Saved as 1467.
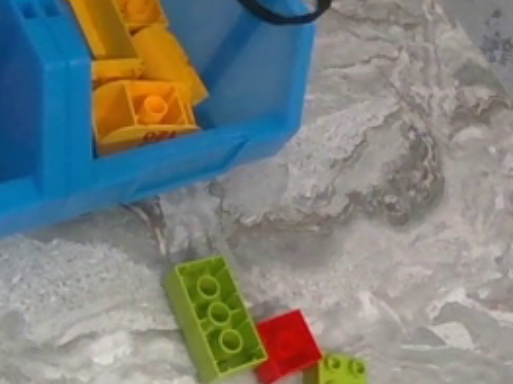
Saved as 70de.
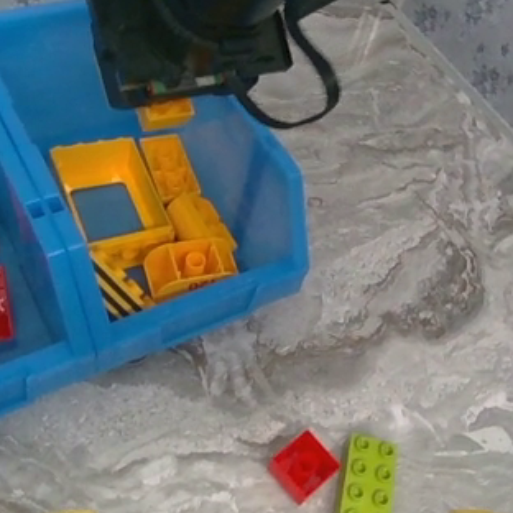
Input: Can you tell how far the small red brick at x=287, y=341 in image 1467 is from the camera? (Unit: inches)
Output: 16.7
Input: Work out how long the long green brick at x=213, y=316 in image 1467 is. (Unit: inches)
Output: 2.6
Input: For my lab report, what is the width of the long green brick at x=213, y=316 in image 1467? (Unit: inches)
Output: 1.4
